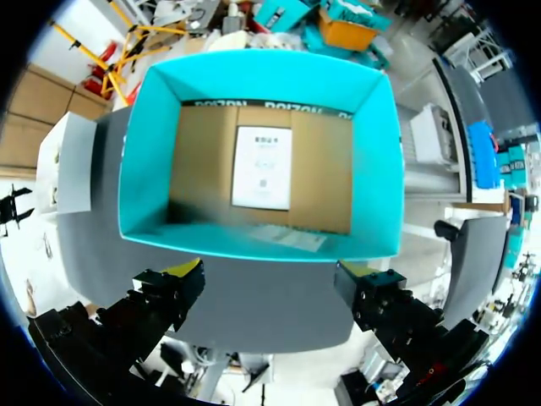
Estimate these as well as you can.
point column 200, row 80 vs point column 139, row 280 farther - point column 200, row 80
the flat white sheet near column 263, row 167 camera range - 0.344 meters
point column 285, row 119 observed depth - 0.342 meters
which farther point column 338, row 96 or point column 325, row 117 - point column 325, row 117
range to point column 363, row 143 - 0.292 meters
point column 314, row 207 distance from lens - 0.342 meters
